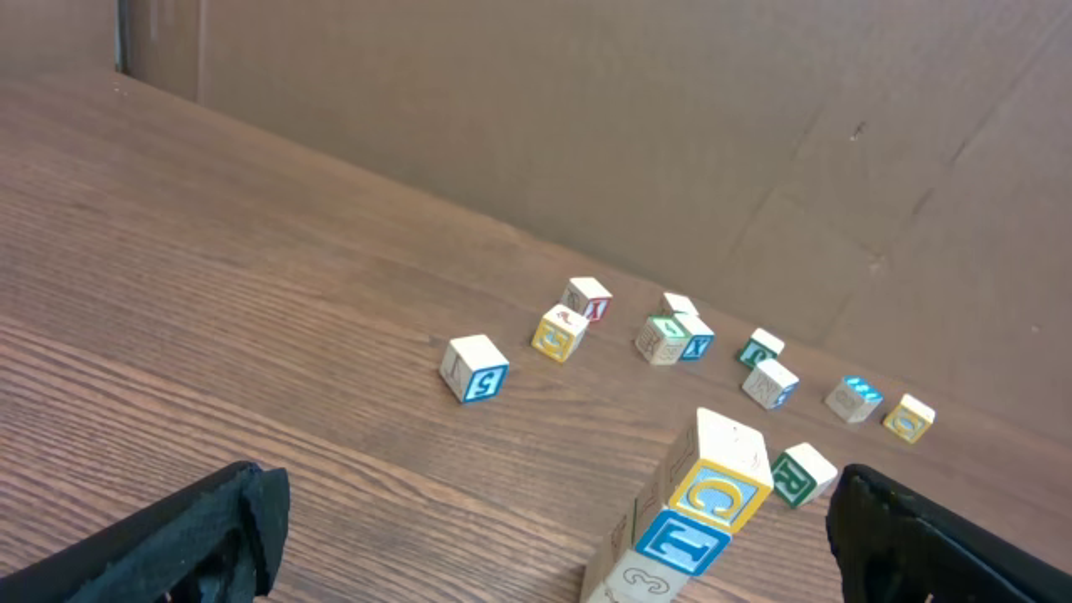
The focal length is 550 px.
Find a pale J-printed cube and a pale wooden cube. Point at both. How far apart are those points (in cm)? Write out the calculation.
Pale J-printed cube: pixel (474, 367), depth ≈ 33.9 cm
Pale wooden cube: pixel (587, 298), depth ≈ 47.6 cm
Difference across the image ≈ 9.3 cm
Depth difference = 47.6 − 33.9 = 13.7 cm
Distance = √(difference across the image² + depth difference²) = √(9.3² + 13.7²) = 16.6 cm
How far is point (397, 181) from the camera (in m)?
0.62
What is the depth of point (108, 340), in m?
0.29
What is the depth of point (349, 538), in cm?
25.1
